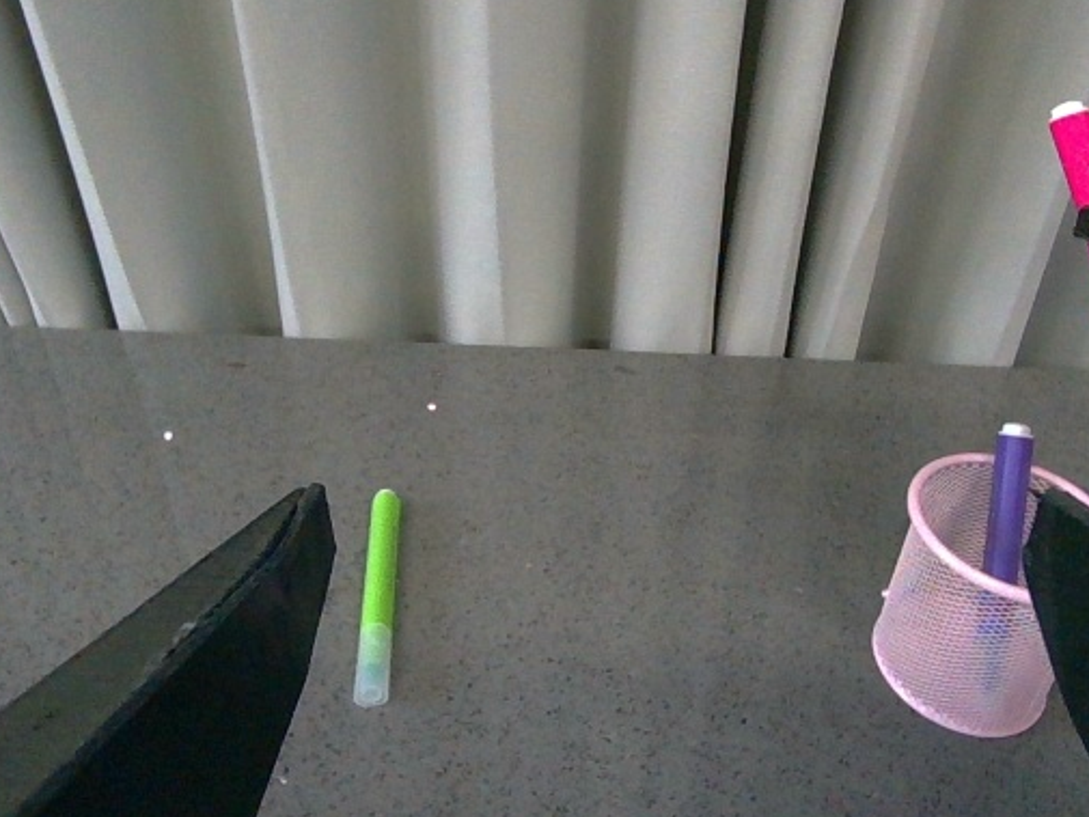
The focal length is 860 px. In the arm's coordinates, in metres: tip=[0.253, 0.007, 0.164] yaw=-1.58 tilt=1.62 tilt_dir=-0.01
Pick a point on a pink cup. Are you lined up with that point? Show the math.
Pink cup: at (967, 600)
Where the gripper would land if lowered vertically: below the image
Gap right in the image ≈ 0.151 m
Gap up in the image ≈ 0.185 m
Image right, in the arm's axes = (cos(yaw), sin(yaw)) = (cos(-1.58), sin(-1.58)) = (-0.009, -1.000)
Image up, in the arm's axes = (-sin(yaw), cos(yaw)) = (1.000, -0.009)
Move = gap right · image right + gap up · image up = 0.151 · (-0.009, -1.000) + 0.185 · (1.000, -0.009) = (0.184, -0.153) m
Goal = tip + move = (0.253, 0.007) + (0.184, -0.153) = (0.437, -0.146) m
Distance to move = √(0.184² + (-0.153)²) = 0.239 m
Lined up (within 0.02 m)? 0.239 ≥ 0.02, so no
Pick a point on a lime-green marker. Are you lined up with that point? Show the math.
Lime-green marker: at (376, 591)
Where the gripper would land if lowered vertically: below the image
Gap right in the image ≈ -0.110 m
Gap up in the image ≈ 0.246 m
Image right, in the arm's axes = (cos(yaw), sin(yaw)) = (cos(-1.58), sin(-1.58)) = (-0.009, -1.000)
Image up, in the arm's axes = (-sin(yaw), cos(yaw)) = (1.000, -0.009)
Move = gap right · image right + gap up · image up = -0.110 · (-0.009, -1.000) + 0.246 · (1.000, -0.009) = (0.247, 0.108) m
Goal = tip + move = (0.253, 0.007) + (0.247, 0.108) = (0.500, 0.115) m
Distance to move = √(0.247² + 0.108²) = 0.270 m
Lined up (within 0.02 m)? 0.270 ≥ 0.02, so no
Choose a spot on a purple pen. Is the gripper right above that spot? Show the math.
Purple pen: at (1010, 499)
Where the gripper would land if lowered vertically: below the image
Gap right in the image ≈ 0.184 m
Gap up in the image ≈ 0.230 m
Image right, in the arm's axes = (cos(yaw), sin(yaw)) = (cos(-1.58), sin(-1.58)) = (-0.009, -1.000)
Image up, in the arm's axes = (-sin(yaw), cos(yaw)) = (1.000, -0.009)
Move = gap right · image right + gap up · image up = 0.184 · (-0.009, -1.000) + 0.230 · (1.000, -0.009) = (0.228, -0.186) m
Goal = tip + move = (0.253, 0.007) + (0.228, -0.186) = (0.481, -0.179) m
Distance to move = √(0.228² + (-0.186)²) = 0.294 m
Lined up (within 0.02 m)? 0.294 ≥ 0.02, so no
